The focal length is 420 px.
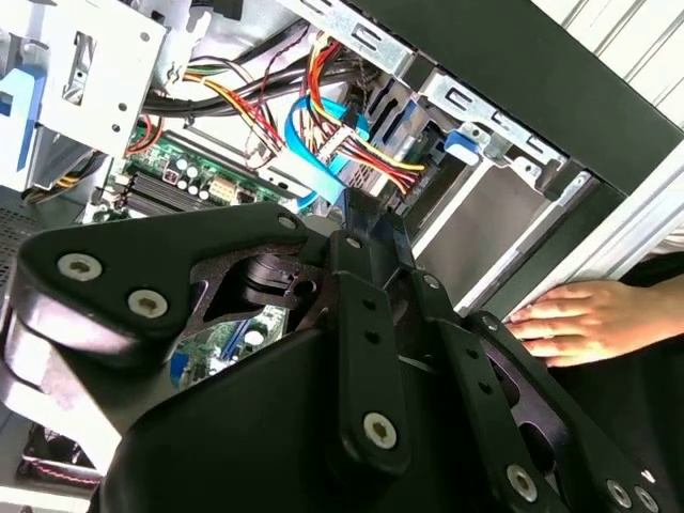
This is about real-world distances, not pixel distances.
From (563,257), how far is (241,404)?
0.688ft

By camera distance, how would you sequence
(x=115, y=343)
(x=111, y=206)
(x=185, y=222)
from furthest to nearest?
(x=111, y=206) → (x=185, y=222) → (x=115, y=343)

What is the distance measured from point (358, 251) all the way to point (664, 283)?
515mm

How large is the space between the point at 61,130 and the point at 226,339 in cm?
31.1

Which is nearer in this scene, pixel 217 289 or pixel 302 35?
pixel 217 289

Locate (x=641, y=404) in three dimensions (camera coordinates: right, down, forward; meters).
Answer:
(0.383, 0.191, 0.532)

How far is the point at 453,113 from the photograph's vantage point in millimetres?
182

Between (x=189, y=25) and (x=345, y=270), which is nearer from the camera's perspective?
(x=345, y=270)

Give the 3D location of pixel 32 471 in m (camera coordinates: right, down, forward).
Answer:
(-0.234, 0.165, 0.318)

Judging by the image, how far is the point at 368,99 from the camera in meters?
0.302

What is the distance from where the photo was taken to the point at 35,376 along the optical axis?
7.3 cm

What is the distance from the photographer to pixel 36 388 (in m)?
0.075

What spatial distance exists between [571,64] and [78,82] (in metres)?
0.200

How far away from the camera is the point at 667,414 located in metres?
0.506

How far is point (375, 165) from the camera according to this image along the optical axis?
8.04 inches

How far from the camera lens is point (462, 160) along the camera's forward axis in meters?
0.210

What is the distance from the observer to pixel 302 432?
0.221ft

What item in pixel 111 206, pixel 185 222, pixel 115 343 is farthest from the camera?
pixel 111 206

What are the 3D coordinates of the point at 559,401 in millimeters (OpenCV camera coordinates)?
(52, 35, 100)

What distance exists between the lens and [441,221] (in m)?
0.229

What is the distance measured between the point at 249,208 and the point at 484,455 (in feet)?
0.251

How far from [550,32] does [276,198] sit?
9.70 inches
